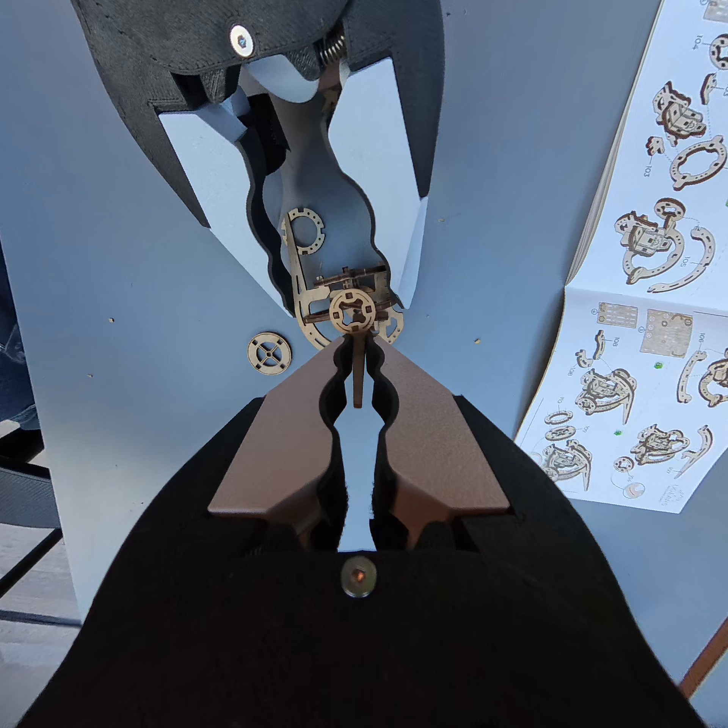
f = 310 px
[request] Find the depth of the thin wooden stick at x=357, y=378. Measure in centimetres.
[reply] 13.9 cm
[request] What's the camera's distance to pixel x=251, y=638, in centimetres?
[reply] 4.4 cm
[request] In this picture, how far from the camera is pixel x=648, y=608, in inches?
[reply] 10.5 in
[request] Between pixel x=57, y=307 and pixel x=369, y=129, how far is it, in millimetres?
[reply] 234 mm
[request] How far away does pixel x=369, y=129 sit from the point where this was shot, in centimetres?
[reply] 9.7 cm
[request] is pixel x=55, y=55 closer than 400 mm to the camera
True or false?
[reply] true
